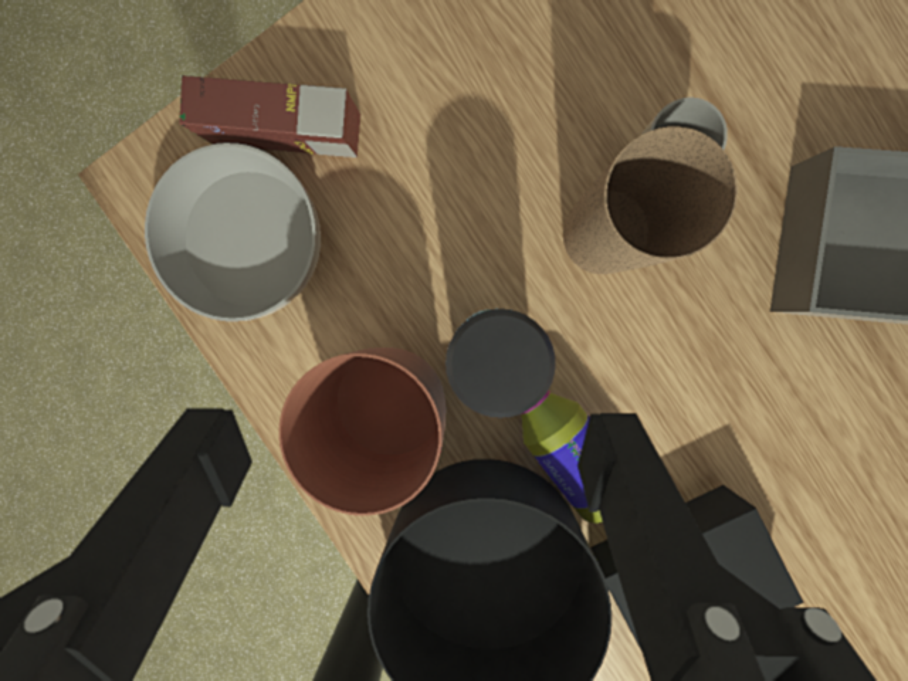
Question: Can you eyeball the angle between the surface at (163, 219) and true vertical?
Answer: About 13 deg.

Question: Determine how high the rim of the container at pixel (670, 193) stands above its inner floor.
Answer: About 12 cm.

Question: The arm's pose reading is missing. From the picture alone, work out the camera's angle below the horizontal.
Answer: About 85 deg.

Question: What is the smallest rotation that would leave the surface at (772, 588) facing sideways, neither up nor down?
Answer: About 90 deg.

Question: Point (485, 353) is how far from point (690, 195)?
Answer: About 17 cm.

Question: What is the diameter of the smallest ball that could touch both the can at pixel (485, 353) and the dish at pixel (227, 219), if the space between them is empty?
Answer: About 13 cm.

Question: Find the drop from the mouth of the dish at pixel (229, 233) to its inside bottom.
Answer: About 3 cm.

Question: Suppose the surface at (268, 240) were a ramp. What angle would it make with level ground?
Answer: About 0 deg.

